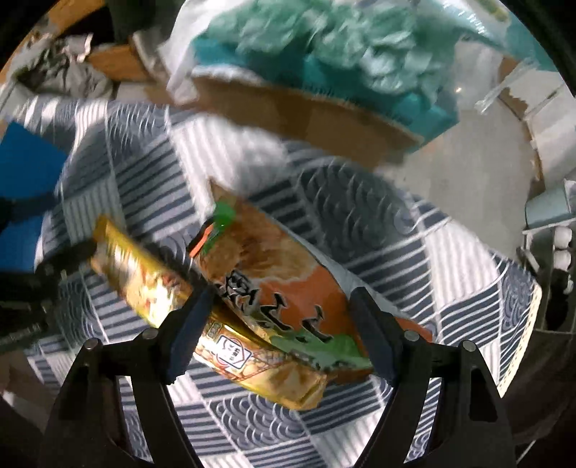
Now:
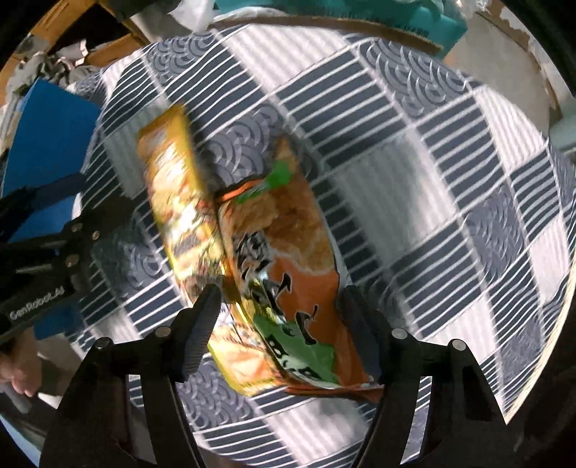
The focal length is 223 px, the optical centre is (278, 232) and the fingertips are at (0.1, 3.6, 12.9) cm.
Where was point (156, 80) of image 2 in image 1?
[111, 158]
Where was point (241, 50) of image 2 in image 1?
[185, 152]
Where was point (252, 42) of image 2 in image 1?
[196, 145]
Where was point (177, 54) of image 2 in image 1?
[131, 134]
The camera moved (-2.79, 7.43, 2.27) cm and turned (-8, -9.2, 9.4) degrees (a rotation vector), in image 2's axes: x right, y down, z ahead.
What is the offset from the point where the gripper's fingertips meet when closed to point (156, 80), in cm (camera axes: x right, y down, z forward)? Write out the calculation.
Same point in image 1: (111, 158)
Lens distortion: too large to triangulate
Depth: about 14.8 cm
Right of the camera: about -11.5 cm
Down from the camera: about -14.2 cm
From the fingertips = (right, down, depth) - fingertips = (-11.5, -14.2, 14.8) - (0.1, 3.6, 12.9) = (-11.6, -17.8, 1.9) cm
Would the fingertips close on that exact spot? no
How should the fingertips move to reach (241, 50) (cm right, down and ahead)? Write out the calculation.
Same point in image 1: (185, 152)
Lens distortion: too large to triangulate
Depth: about 13.2 cm
Right of the camera: about -3.0 cm
Down from the camera: about -14.6 cm
From the fingertips = (right, down, depth) - fingertips = (-3.0, -14.6, 13.2) - (0.1, 3.6, 12.9) = (-3.1, -18.2, 0.3) cm
Would the fingertips close on that exact spot? no
